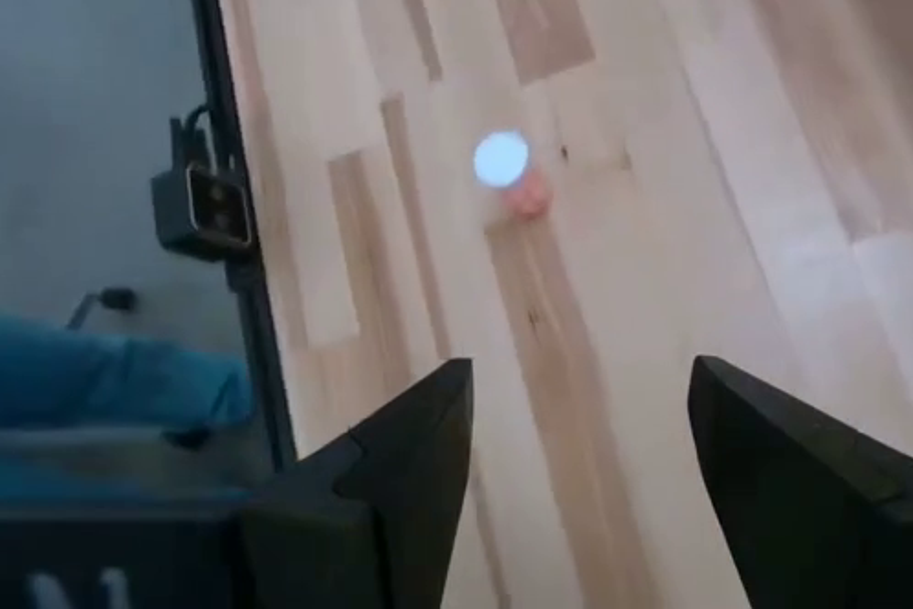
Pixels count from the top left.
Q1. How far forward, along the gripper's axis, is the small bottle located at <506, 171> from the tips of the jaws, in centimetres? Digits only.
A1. 18.1

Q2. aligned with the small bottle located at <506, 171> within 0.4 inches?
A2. No.

